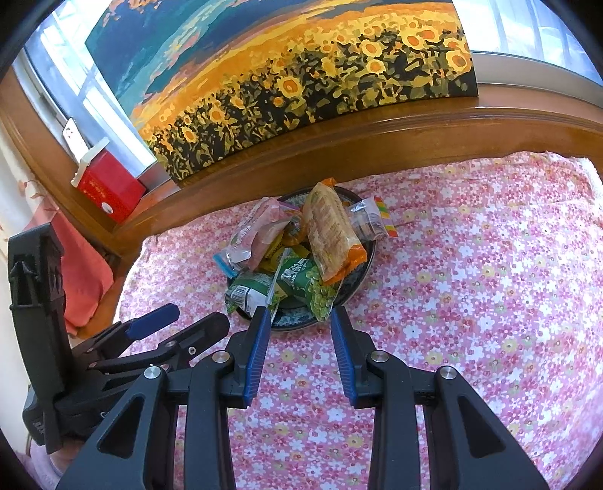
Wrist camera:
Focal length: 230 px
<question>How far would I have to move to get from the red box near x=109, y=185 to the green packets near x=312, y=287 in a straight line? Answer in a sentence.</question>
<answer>Going straight from the red box near x=109, y=185 to the green packets near x=312, y=287 covers 58.8 cm.</answer>
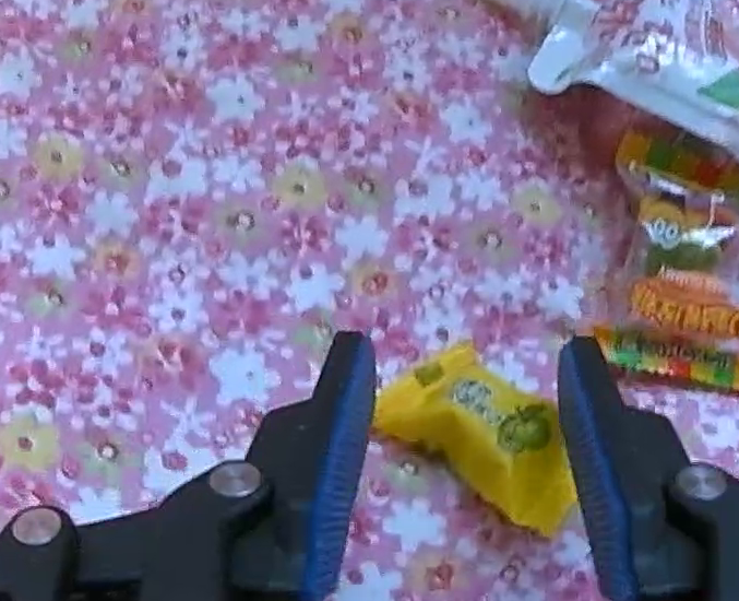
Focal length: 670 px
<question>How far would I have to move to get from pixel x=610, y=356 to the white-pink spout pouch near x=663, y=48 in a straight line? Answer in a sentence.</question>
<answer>Going straight from pixel x=610, y=356 to the white-pink spout pouch near x=663, y=48 covers 7.9 cm.</answer>
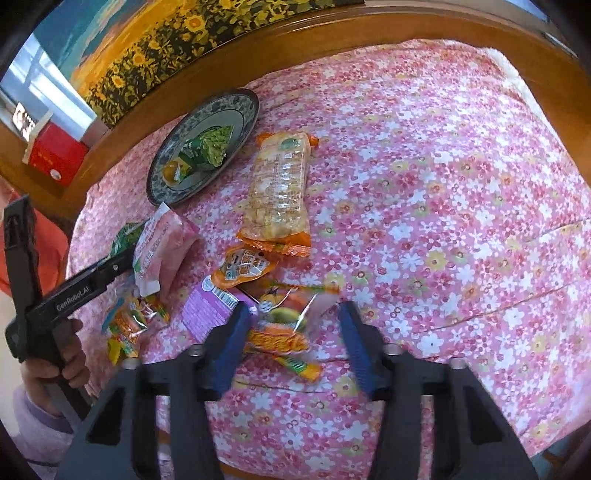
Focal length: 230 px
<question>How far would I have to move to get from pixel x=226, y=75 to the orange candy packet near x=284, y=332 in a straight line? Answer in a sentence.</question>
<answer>Going straight from pixel x=226, y=75 to the orange candy packet near x=284, y=332 covers 30.3 cm.</answer>
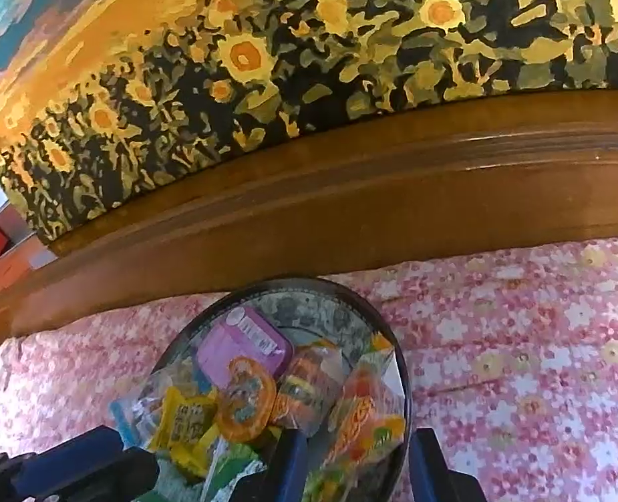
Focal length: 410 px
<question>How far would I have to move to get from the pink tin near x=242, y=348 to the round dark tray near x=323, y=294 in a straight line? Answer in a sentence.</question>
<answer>Going straight from the pink tin near x=242, y=348 to the round dark tray near x=323, y=294 covers 5.3 cm.</answer>
